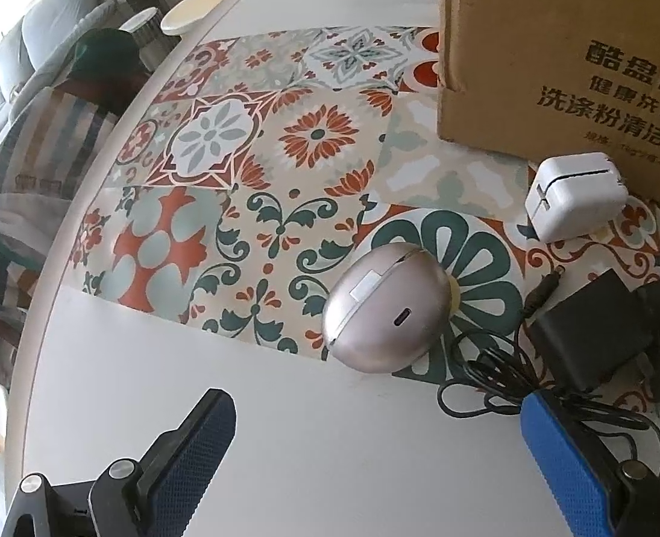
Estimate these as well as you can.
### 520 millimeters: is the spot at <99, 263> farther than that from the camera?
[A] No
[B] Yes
A

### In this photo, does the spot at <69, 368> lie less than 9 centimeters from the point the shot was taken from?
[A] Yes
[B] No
B

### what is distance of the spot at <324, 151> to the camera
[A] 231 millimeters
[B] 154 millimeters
A

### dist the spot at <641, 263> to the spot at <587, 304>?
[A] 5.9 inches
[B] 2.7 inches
B

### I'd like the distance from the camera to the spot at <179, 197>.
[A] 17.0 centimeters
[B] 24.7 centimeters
B

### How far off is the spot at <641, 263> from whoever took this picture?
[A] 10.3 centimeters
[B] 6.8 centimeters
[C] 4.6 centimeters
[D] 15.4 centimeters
D

